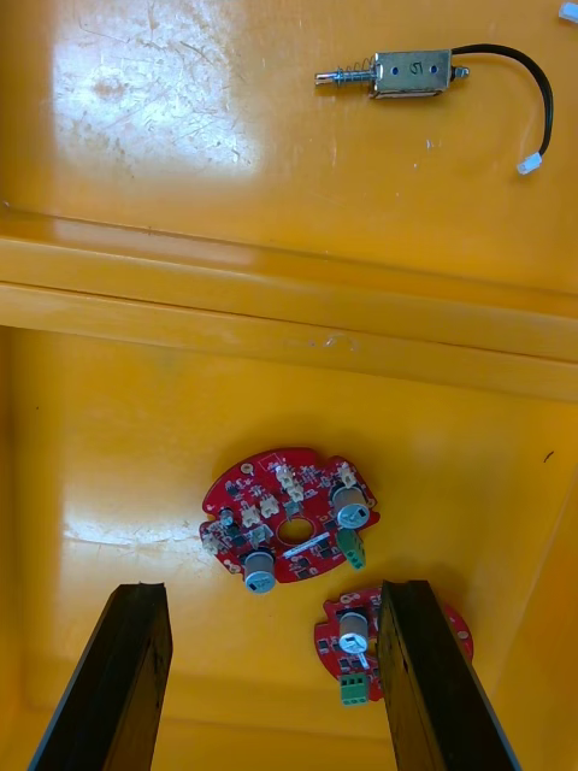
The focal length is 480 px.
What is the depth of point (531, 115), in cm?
20.1
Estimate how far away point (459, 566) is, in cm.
27.2
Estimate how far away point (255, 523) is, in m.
0.250
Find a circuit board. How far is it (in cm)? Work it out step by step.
Pixel: (252, 504)
Endpoints: (202, 543), (367, 488)
Size in pixels = sqrt((367 - 202)^2 + (543 - 488)^2) = 174 px
Physical size: about 9.2 cm
Distance from the camera = focal length * physical size / size in pixels = 480 * 9.2 / 174 = 25.4 cm
